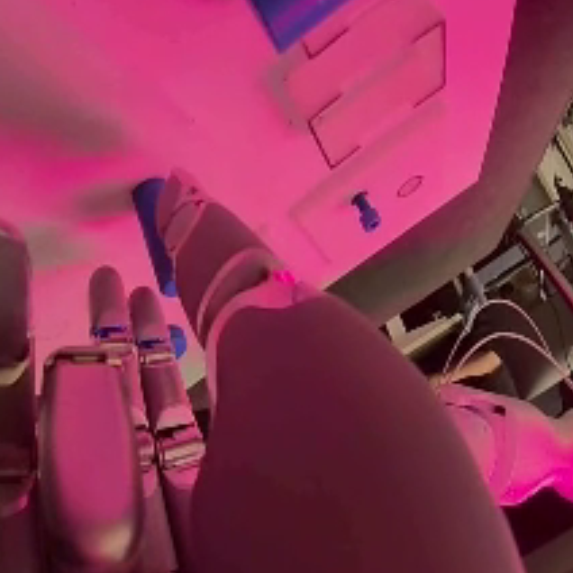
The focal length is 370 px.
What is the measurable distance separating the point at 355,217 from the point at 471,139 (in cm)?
11.2

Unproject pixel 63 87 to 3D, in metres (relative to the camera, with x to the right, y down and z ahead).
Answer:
(-0.071, -0.056, 0.101)

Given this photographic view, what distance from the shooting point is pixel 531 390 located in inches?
54.60

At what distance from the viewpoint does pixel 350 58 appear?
0.443 feet

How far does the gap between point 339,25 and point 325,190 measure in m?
0.106

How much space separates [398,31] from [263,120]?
6.6cm

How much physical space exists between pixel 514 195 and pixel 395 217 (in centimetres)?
28.3

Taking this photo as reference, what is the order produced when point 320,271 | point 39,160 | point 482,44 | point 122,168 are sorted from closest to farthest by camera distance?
1. point 39,160
2. point 122,168
3. point 482,44
4. point 320,271

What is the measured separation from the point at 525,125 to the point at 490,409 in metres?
0.238

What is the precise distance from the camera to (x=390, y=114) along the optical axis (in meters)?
0.170

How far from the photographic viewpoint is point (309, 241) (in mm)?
274

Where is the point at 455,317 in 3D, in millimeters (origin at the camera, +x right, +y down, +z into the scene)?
(776, 93, 1589)

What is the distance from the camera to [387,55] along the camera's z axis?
0.452 ft

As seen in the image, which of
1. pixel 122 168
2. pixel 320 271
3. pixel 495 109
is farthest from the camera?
pixel 320 271

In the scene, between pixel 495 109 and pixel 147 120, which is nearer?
pixel 147 120

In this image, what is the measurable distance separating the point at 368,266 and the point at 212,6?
319mm

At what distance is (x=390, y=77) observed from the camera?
14.7cm

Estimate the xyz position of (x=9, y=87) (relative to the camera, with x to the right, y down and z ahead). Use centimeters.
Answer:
(-8.3, -5.4, 8.9)

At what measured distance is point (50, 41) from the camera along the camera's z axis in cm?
8.7

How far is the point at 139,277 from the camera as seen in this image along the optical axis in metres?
0.201

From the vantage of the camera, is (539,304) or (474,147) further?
(539,304)

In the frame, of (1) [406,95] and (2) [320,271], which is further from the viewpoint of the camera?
(2) [320,271]

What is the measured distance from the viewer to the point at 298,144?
7.39 inches
